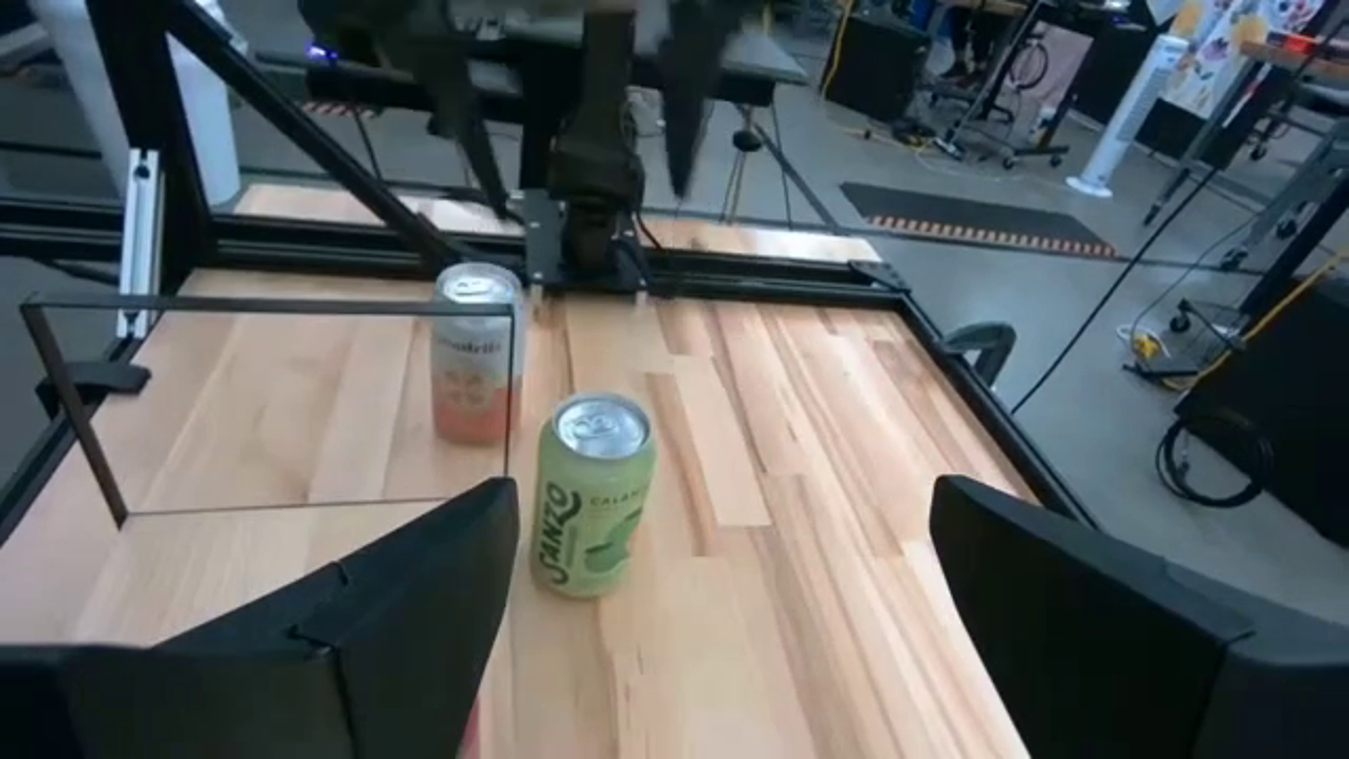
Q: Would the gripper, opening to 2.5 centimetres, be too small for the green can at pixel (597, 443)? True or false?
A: true
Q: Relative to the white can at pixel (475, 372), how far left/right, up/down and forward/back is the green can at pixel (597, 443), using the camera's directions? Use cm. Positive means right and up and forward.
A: (9.3, -4.0, -9.7)
